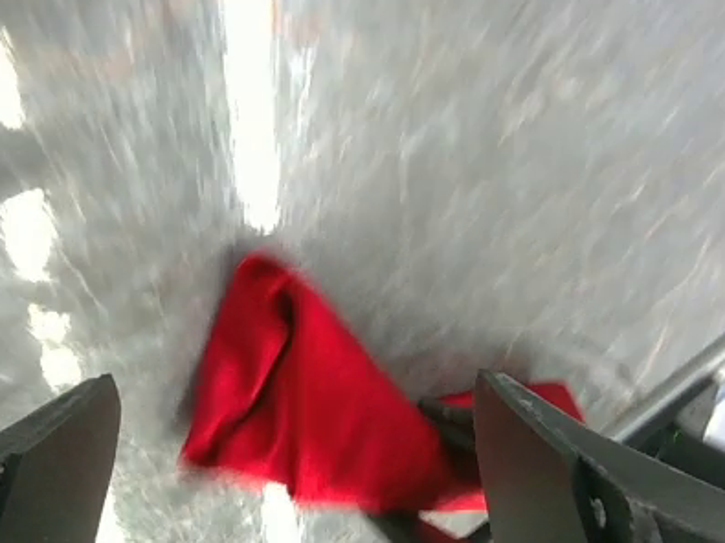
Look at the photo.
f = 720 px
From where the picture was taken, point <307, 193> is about 0.245 metres away.
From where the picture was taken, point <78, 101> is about 0.179 metres away.
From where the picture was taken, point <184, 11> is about 0.192 metres away.
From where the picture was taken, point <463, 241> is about 0.318 metres away.
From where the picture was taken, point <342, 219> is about 0.261 metres away.
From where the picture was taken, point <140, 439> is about 0.228 metres away.
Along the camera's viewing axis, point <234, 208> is 0.225 metres out.
